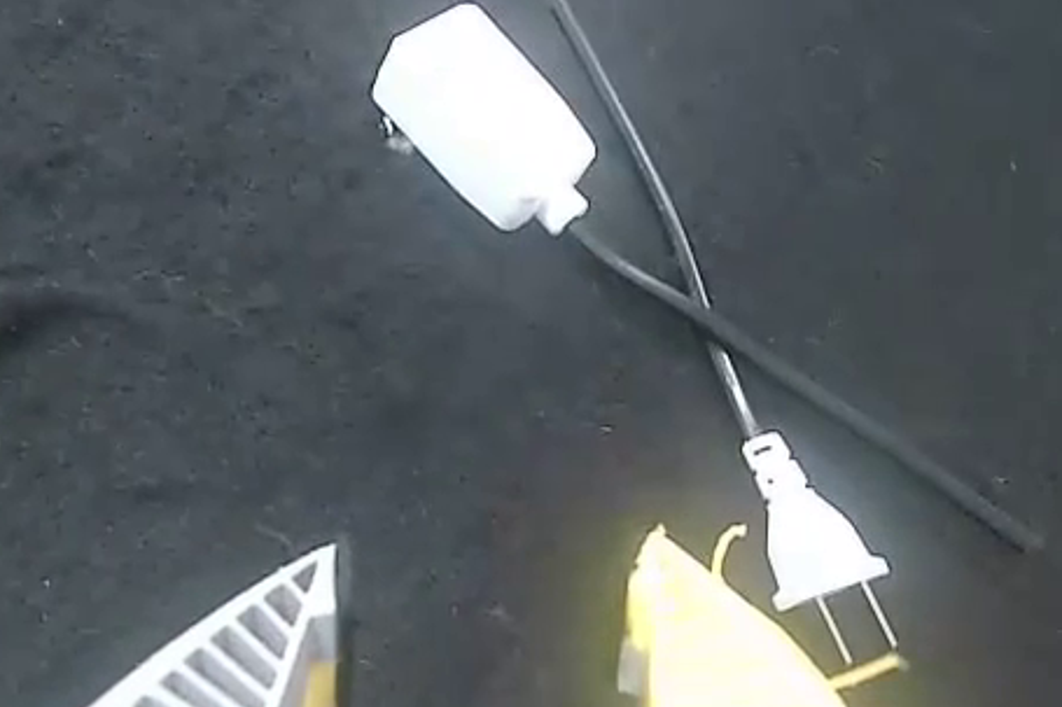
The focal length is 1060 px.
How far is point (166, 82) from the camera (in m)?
0.26
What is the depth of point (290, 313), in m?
0.24
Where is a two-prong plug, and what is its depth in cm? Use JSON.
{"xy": [813, 544], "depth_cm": 24.3}
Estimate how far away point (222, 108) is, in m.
0.26
